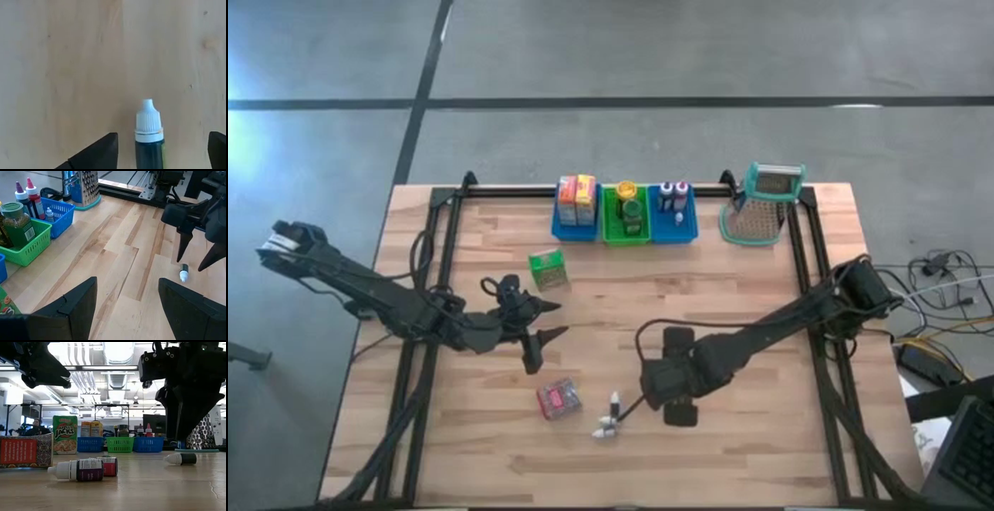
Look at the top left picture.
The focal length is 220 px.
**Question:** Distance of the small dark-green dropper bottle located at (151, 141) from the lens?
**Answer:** 13.1cm.

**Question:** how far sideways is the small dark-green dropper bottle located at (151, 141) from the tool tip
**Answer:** Left 0.8cm.

